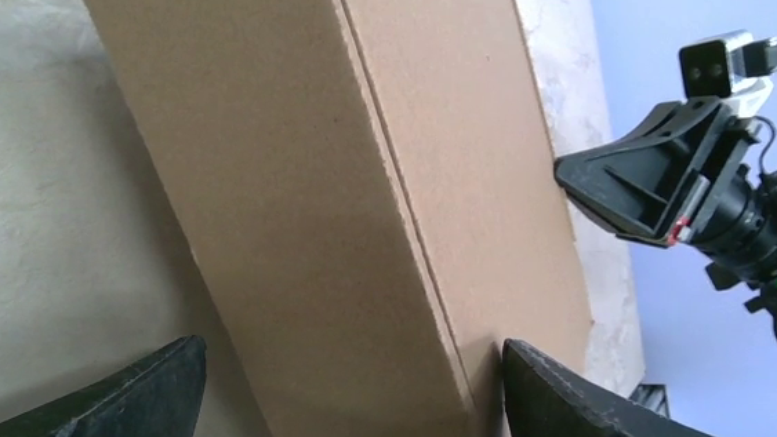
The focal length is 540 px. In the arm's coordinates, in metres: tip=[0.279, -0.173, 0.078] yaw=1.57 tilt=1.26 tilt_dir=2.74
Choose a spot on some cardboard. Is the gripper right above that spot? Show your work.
Cardboard: pixel (327, 84)
Where the gripper would land: (351, 350)
Error right in the picture: about -0.042 m
Error up in the picture: about 0.050 m
Picture right, in the arm's axes = (cos(yaw), sin(yaw)) = (cos(1.57), sin(1.57)) = (0.001, 1.000)
Picture up, in the arm's axes = (-sin(yaw), cos(yaw)) = (-1.000, 0.001)
Move = error right * picture right + error up * picture up = -0.042 * (0.001, 1.000) + 0.050 * (-1.000, 0.001) = (-0.050, -0.042) m
Goal = tip + move = (0.279, -0.173) + (-0.050, -0.042) = (0.229, -0.215) m
Length of the move = sqrt((-0.050)^2 + (-0.042)^2) = 0.065 m
Lined up (within 0.02 m)? 0.065 >= 0.02, so no
